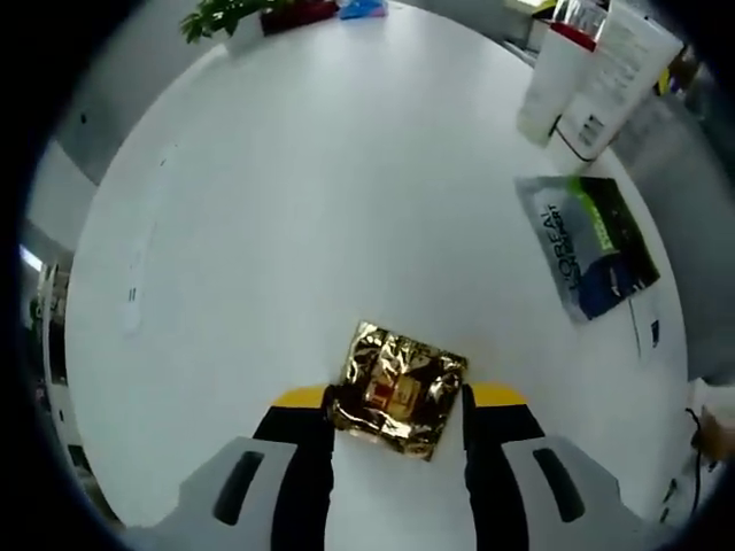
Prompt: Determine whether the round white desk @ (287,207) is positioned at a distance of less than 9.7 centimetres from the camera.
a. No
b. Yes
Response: a

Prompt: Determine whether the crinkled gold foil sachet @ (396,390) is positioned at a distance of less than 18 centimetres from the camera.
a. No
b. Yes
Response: b

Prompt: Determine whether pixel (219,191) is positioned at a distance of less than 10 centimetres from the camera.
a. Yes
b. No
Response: b

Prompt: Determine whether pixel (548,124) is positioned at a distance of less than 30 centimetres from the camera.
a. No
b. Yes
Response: b

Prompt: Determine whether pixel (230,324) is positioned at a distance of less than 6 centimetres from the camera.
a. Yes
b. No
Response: b

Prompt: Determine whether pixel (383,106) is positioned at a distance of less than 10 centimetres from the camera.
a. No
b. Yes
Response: a

